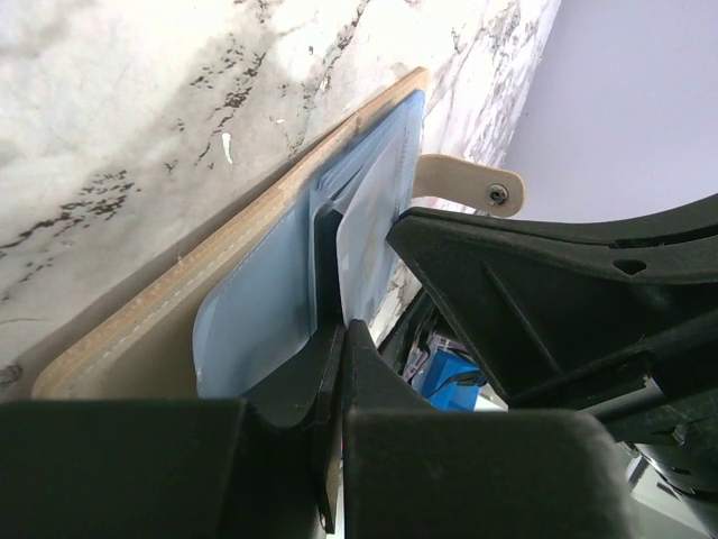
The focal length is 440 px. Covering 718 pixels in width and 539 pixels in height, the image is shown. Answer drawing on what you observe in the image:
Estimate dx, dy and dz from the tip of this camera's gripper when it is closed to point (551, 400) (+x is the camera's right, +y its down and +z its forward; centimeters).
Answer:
(7.6, 2.7, 1.2)

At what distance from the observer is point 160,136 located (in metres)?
0.07

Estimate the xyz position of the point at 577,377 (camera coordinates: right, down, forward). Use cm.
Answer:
(7.6, 3.7, 15.5)

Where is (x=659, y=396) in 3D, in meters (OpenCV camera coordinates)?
(0.096, 0.039, 0.140)

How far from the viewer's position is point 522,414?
0.111ft

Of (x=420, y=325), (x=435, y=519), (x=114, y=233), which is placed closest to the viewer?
(x=435, y=519)

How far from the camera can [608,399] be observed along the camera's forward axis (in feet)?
0.48

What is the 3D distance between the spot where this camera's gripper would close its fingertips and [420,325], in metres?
0.27

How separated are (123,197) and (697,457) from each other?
19.8cm

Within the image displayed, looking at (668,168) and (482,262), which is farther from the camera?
(668,168)

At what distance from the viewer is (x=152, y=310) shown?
75 millimetres

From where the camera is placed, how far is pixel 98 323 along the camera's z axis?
0.232ft

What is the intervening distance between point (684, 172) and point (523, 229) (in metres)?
0.60

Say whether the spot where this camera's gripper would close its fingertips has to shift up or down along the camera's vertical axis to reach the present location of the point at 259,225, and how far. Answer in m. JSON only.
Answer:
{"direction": "up", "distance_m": 0.029}

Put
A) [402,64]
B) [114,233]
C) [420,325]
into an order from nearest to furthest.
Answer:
1. [114,233]
2. [402,64]
3. [420,325]

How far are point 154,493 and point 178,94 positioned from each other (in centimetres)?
5.9

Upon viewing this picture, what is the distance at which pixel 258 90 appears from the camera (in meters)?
0.09

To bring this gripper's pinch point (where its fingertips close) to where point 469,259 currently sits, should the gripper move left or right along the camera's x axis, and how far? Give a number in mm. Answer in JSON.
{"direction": "right", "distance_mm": 45}

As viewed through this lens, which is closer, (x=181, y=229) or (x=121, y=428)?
(x=121, y=428)

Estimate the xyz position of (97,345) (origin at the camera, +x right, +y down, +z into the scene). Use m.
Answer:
(-0.041, 0.011, 0.067)

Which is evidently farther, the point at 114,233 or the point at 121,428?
the point at 114,233

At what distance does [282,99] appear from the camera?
0.306 feet

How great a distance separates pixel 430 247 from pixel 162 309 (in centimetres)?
10.6

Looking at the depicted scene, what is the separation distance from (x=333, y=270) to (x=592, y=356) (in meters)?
0.10

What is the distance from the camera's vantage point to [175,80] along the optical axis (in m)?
0.07

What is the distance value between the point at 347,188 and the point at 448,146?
0.17 metres

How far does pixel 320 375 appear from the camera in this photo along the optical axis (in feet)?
0.31
